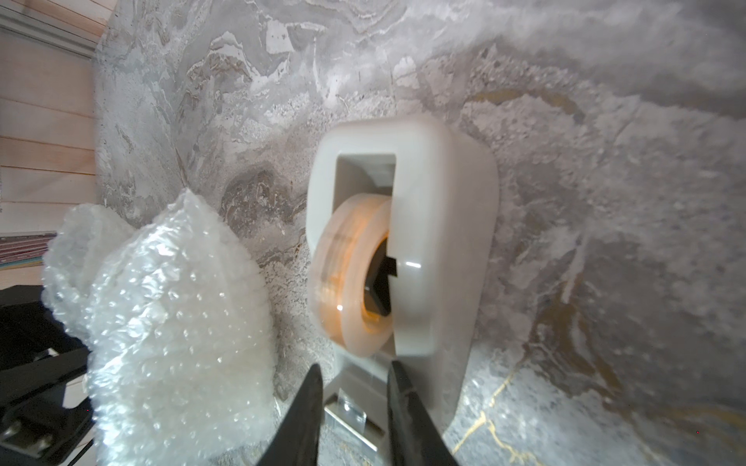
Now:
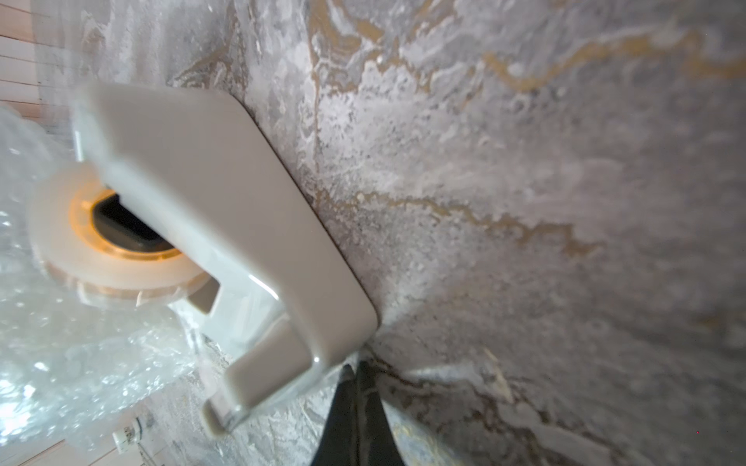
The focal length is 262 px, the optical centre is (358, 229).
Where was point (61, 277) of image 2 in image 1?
moved
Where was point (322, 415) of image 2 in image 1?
out of view
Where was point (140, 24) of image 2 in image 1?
[318, 115]
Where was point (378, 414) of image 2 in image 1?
on the gripper
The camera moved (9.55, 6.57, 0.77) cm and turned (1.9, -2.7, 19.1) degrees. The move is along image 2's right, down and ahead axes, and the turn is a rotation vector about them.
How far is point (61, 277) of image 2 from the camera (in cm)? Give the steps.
Same point in image 1: it moved, so can't triangulate
Depth by eye ~ 6.7 cm
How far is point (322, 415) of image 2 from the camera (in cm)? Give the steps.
Same point in image 1: out of view, so can't triangulate
Depth by eye ~ 12.4 cm
